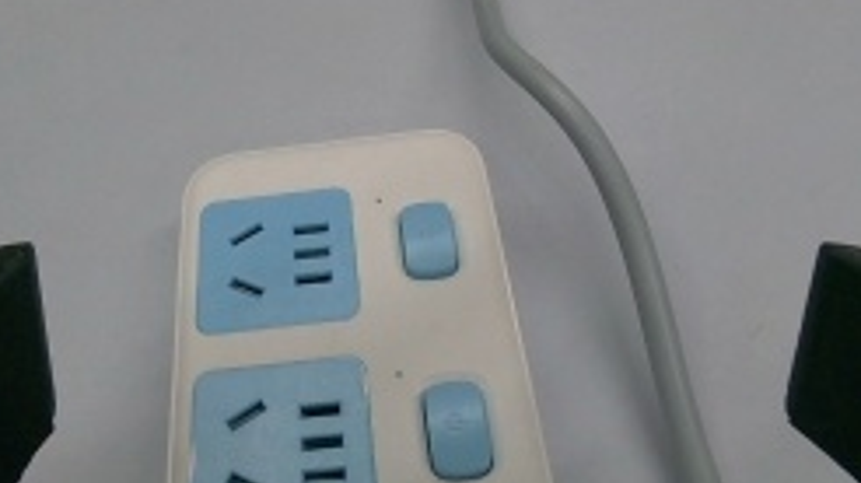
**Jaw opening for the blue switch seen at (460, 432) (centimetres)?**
1.1

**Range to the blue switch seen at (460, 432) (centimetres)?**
14.0

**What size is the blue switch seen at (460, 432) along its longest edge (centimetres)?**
1.7

